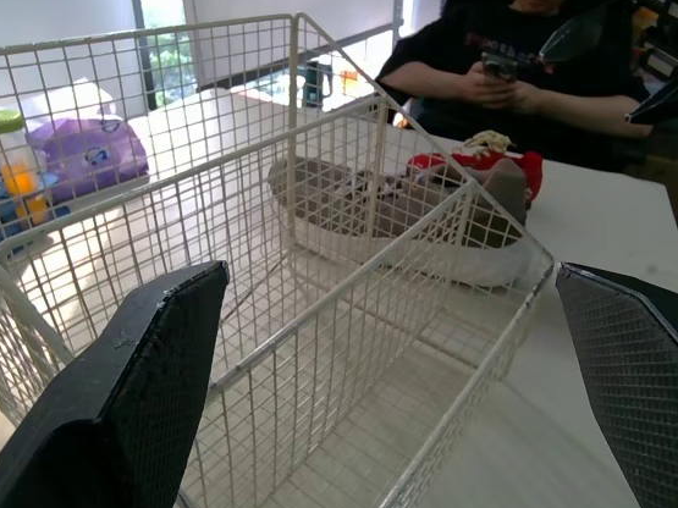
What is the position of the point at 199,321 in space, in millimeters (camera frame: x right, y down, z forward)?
(-25, 12, 86)

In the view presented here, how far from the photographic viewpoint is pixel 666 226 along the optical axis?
583 millimetres

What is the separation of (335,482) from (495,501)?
9.6 cm

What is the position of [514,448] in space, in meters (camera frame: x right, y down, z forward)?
(0.117, 0.129, 0.318)

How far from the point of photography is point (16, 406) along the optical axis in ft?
0.893

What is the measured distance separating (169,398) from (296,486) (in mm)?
245

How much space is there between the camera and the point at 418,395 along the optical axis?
1.144 ft

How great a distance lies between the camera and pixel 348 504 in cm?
28.0

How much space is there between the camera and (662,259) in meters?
0.522

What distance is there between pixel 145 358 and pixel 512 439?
31.6 centimetres

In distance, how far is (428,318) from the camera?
0.413 m

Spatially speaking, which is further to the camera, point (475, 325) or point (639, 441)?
point (475, 325)

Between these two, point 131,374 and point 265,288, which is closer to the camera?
point 131,374

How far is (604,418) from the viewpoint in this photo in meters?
0.083

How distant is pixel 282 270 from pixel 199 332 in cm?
36.3

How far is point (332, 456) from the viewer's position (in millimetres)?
305

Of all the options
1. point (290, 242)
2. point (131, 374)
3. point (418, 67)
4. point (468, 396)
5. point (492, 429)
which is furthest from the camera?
point (418, 67)

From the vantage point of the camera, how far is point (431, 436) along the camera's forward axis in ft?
0.655

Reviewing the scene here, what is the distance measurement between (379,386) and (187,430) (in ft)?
0.939

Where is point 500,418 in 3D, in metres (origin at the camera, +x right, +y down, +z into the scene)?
(0.113, 0.115, 0.338)

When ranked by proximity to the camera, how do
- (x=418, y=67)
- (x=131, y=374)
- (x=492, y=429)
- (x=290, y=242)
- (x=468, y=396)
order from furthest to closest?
(x=418, y=67) → (x=290, y=242) → (x=492, y=429) → (x=468, y=396) → (x=131, y=374)

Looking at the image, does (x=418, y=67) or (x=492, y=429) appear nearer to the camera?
(x=492, y=429)

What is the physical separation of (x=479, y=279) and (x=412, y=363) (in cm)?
11.5
